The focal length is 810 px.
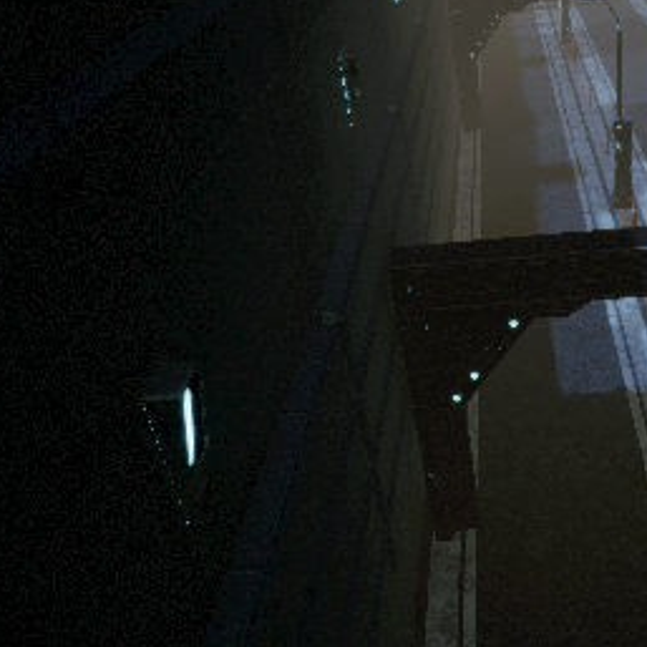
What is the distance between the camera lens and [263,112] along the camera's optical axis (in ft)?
20.9

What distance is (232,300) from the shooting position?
5518 mm

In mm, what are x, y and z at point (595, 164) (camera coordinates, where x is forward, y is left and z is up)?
(23262, -8285, 4849)

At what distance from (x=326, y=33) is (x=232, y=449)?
518 centimetres

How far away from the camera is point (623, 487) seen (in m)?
12.8

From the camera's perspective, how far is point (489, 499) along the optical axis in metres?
13.3

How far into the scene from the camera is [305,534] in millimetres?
6082

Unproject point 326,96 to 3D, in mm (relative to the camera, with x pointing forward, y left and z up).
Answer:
(8477, -48, 2429)

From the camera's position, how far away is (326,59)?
8593mm

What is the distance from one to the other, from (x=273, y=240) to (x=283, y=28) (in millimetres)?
1669

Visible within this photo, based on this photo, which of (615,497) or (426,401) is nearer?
(426,401)

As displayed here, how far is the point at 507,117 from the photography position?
27.9 m

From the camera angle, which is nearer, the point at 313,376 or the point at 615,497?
the point at 313,376

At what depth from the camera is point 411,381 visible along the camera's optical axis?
1114 centimetres

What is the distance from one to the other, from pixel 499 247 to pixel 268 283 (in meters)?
4.72

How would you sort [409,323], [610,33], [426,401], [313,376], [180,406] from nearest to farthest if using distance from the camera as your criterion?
[180,406], [313,376], [409,323], [426,401], [610,33]

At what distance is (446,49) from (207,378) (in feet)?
66.9

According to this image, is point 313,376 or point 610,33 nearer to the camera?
point 313,376

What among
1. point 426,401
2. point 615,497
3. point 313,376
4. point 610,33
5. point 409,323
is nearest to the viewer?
point 313,376

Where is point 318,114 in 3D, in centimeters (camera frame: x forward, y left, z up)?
(811, 3, 214)

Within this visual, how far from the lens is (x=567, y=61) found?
105 ft

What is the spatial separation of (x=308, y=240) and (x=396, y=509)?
12.7 ft

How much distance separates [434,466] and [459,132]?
59.6ft
